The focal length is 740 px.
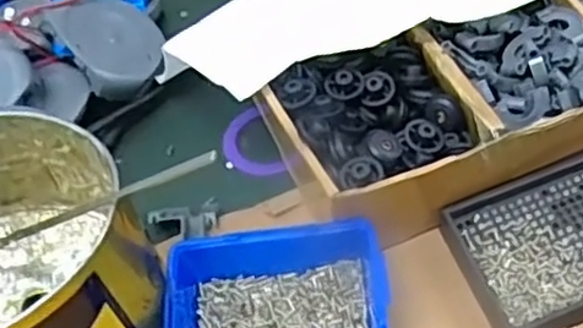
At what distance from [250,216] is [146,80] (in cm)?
13.3

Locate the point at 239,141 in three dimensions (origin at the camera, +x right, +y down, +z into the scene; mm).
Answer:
(-33, -15, 511)

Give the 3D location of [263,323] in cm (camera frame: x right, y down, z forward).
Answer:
(-1.3, 8.7, 41.2)

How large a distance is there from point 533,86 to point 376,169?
0.378ft

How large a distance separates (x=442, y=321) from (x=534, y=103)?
0.139m

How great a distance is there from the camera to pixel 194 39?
471 mm

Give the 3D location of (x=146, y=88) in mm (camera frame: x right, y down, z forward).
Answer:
(-96, -52, 537)

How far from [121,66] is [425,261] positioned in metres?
0.245

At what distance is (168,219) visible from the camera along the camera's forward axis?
47.2 cm

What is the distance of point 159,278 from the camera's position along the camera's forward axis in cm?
39.0

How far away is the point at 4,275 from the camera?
40.8 centimetres

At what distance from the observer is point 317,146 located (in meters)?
0.408

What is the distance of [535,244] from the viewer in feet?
1.353

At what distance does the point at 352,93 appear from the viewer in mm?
440

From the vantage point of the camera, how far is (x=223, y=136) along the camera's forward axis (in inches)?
20.10

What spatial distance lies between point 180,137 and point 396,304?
0.193 metres

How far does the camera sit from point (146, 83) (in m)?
0.536

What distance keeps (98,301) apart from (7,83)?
221mm
